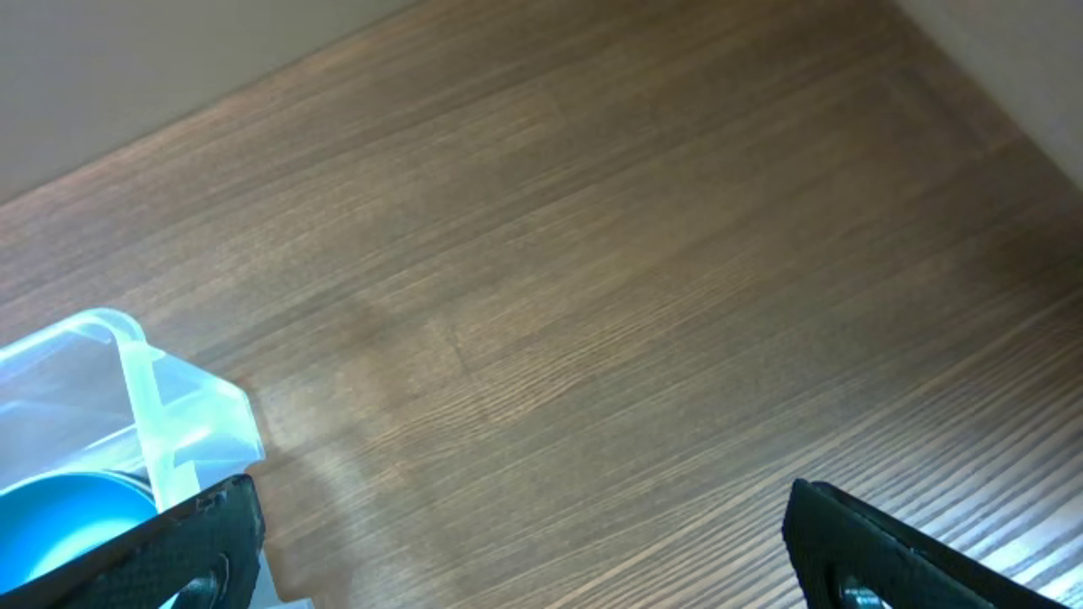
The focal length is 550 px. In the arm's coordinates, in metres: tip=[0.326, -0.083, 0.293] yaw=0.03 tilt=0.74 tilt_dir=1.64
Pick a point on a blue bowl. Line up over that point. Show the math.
Blue bowl: at (65, 510)
Where the gripper would land: (552, 484)
Error right in the picture ≈ -0.312 m
Error up in the picture ≈ -0.019 m
Picture right, in the arm's axes = (cos(yaw), sin(yaw)) = (cos(0.03), sin(0.03)) = (1.000, 0.030)
Picture up, in the arm's axes = (-sin(yaw), cos(yaw)) = (-0.030, 1.000)
Move = error right * picture right + error up * picture up = -0.312 * (1.000, 0.030) + (-0.019) * (-0.030, 1.000) = (-0.311, -0.028) m
New position = tip + move = (0.326, -0.083) + (-0.311, -0.028) = (0.015, -0.111) m
Distance to move = sqrt((-0.311)^2 + (-0.028)^2) = 0.312 m
Lined up already (within 0.02 m)? 0.312 >= 0.02, so no
